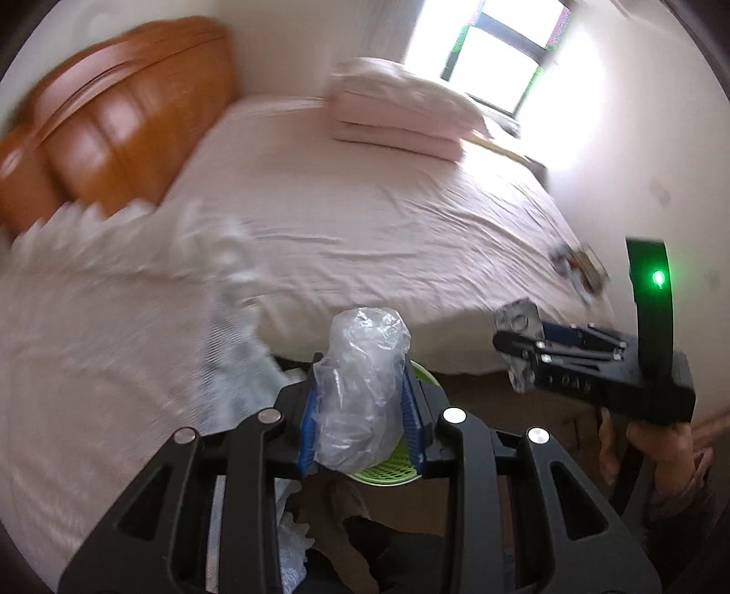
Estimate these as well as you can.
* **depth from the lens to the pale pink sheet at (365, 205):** 0.866 metres
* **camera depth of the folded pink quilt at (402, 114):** 0.965 metres
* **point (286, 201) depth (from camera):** 0.802 metres
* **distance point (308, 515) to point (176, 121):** 1.422 metres
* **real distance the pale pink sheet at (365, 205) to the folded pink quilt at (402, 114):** 0.493 metres
